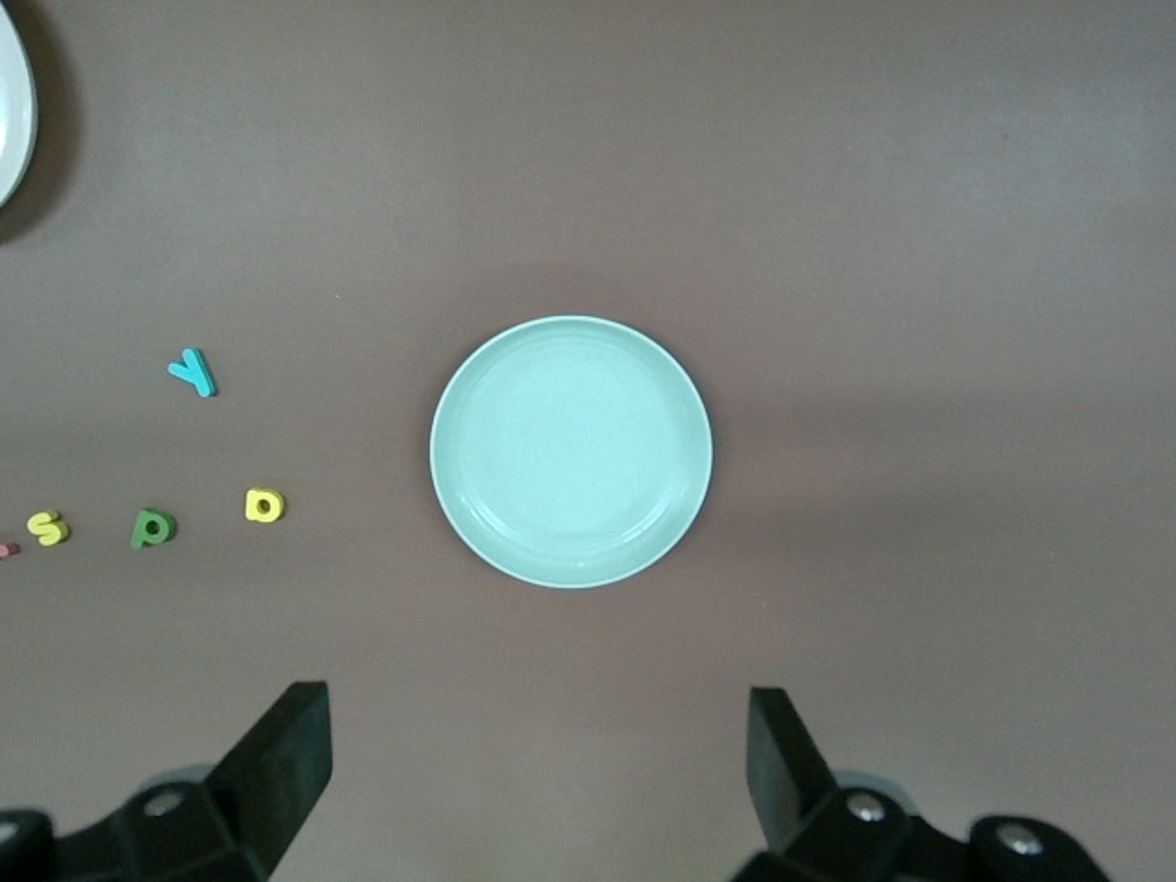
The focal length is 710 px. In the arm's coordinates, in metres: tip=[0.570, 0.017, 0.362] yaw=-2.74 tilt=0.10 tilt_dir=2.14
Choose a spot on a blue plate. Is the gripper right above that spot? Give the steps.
Blue plate: pixel (570, 451)
Where the gripper would land: (564, 422)
Offset right in the image ≈ 0.004 m
Offset up in the image ≈ -0.022 m
Image right, in the arm's axes = (cos(yaw), sin(yaw)) = (cos(-2.74), sin(-2.74)) = (-0.920, -0.391)
Image up, in the arm's axes = (-sin(yaw), cos(yaw)) = (0.391, -0.920)
Move = offset right × image right + offset up × image up = 0.004 × (-0.920, -0.391) + (-0.022) × (0.391, -0.920) = (-0.012, 0.019) m
New position = tip + move = (0.570, 0.017) + (-0.012, 0.019) = (0.558, 0.036) m
Distance to move = √((-0.012)² + 0.019²) = 0.022 m
Lined up (within 0.02 m)? 0.022 ≥ 0.02, so no
